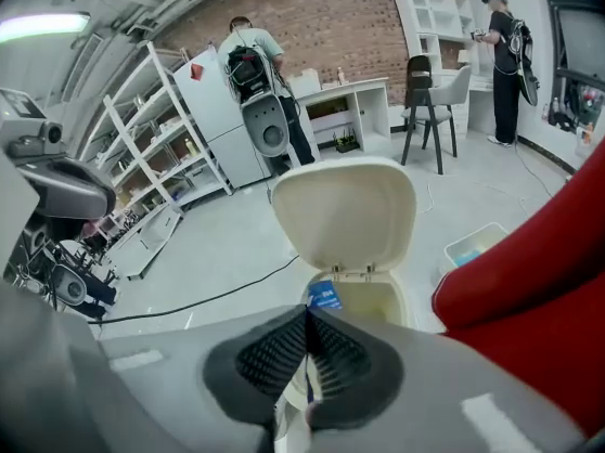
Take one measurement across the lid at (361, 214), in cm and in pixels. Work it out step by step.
Real span ≈ 18.4 cm
Edges: (277, 218), (415, 212)
Span in the image = √((415 - 277)² + (218 - 212)²) = 138 px
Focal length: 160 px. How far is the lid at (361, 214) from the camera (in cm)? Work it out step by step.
Distance from the camera = focal length × real span / span in the image = 160 × 18.4 / 138 = 21.3 cm
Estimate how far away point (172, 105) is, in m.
1.595
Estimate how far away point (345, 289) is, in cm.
34.3
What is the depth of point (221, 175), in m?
1.793
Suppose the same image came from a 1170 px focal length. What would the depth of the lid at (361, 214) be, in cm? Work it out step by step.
Distance from the camera = focal length × real span / span in the image = 1170 × 18.4 / 138 = 156.0 cm
